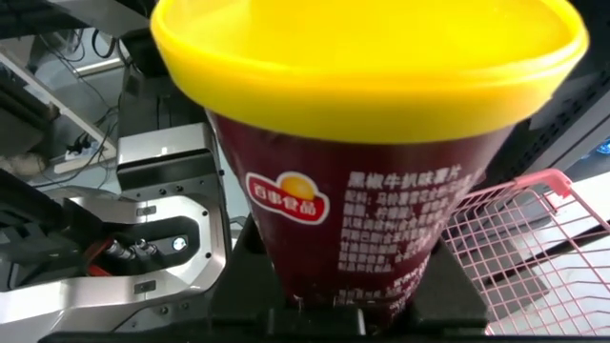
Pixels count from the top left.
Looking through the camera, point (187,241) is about 40.2 centimetres away.
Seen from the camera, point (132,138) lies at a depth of 45.7 centimetres.
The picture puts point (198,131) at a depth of 46.4 centimetres.
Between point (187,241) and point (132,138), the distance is 18.1 centimetres.
